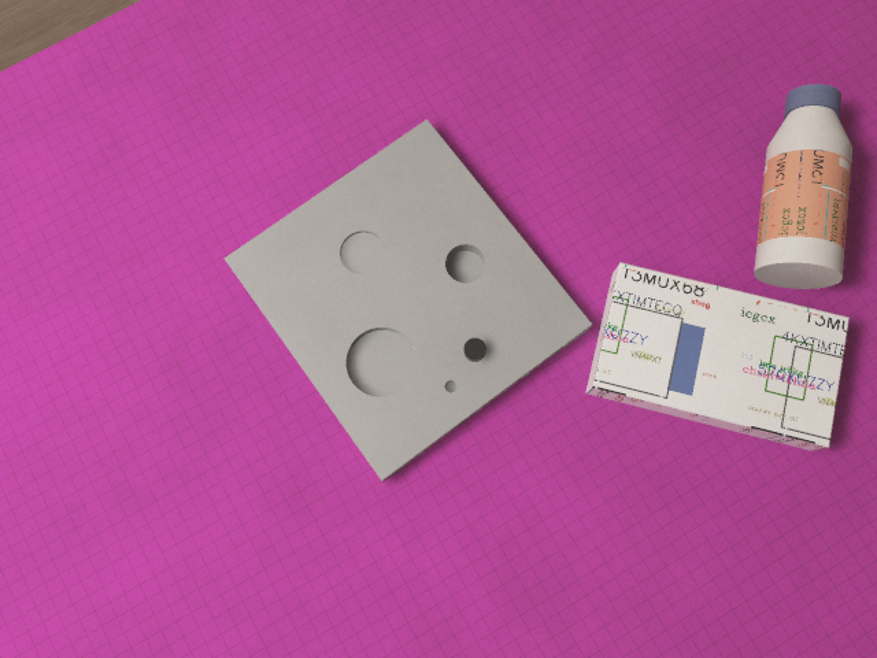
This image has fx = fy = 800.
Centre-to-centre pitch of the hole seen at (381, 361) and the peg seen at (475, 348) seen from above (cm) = 5.4
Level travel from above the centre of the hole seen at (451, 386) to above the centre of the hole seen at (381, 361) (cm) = 4.2
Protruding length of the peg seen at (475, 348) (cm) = 0.7
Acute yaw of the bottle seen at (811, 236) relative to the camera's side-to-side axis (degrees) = 80
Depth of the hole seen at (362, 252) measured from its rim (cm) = 0.3
